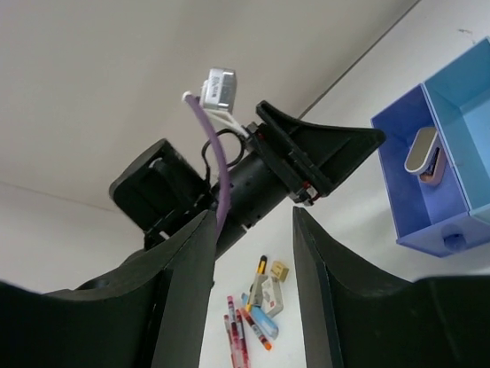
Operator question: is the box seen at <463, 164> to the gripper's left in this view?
No
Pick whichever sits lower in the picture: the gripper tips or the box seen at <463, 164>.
The gripper tips
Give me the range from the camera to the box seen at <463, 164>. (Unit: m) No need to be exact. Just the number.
0.33
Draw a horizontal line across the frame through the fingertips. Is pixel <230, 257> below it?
Yes
